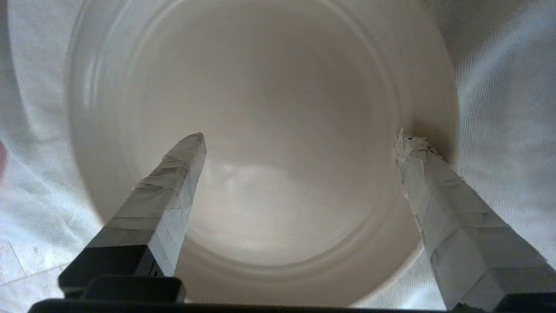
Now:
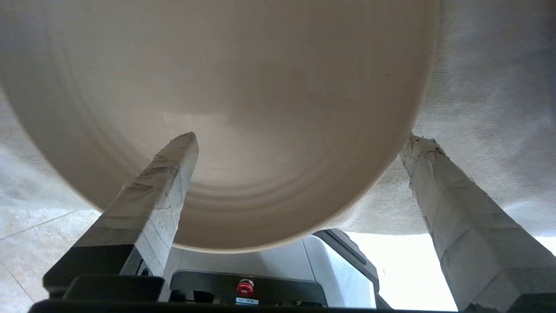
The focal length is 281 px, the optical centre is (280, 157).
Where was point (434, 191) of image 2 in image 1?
on the gripper
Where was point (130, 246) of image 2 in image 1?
on the gripper
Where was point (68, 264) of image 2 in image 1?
on the gripper
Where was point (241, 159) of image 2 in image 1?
[293, 241]
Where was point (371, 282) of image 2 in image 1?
out of view
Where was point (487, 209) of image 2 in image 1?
on the gripper
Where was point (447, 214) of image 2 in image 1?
on the gripper
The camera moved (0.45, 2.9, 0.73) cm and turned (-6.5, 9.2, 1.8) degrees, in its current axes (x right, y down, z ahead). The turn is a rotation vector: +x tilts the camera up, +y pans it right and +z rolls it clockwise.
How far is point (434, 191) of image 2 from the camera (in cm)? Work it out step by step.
Match in image 1: it moves with the camera, so can't triangulate
Depth by eye ≈ 9.7 cm
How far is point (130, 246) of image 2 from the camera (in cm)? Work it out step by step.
Match in image 1: it moves with the camera, so can't triangulate
Depth by eye ≈ 7.4 cm
